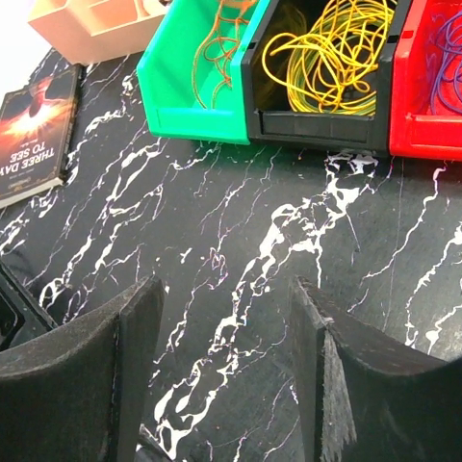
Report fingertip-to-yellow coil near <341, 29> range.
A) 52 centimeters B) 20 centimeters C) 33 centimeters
C)
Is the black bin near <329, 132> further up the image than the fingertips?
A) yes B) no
A)
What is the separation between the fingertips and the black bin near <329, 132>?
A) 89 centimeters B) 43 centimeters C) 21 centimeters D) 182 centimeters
C)
